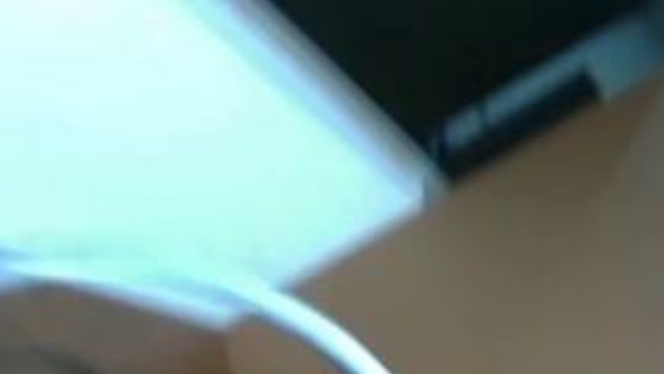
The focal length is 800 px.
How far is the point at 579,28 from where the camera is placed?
98.0 centimetres

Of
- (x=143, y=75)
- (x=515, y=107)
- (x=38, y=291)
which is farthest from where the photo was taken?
(x=515, y=107)

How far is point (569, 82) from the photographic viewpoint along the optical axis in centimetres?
102.5

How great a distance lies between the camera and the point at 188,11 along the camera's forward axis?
0.684 m

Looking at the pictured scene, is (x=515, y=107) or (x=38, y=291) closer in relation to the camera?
(x=38, y=291)

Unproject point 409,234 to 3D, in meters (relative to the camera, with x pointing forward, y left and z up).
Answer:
(1.095, -0.110, -0.065)

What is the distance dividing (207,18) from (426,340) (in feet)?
1.732

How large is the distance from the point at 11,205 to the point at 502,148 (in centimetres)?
59.0

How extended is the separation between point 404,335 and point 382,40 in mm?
382

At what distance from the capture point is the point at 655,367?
2.859 ft

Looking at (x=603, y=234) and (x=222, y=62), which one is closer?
(x=222, y=62)

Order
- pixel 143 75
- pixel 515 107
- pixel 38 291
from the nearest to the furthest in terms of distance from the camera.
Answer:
pixel 143 75 < pixel 38 291 < pixel 515 107

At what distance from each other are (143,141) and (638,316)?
0.578 metres

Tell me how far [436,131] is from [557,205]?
18.1cm

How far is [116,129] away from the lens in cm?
77.7

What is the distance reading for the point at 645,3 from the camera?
3.188 ft

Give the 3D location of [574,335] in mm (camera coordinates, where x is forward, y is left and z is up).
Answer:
(932, -292, -179)

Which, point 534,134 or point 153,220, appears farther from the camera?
point 534,134

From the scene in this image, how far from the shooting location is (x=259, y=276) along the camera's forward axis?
3.664ft

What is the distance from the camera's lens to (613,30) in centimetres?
98.2

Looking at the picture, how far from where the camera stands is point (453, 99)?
999mm

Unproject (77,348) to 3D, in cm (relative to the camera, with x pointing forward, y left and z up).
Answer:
(91.9, 26.9, -17.4)

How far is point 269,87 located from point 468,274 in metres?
0.395
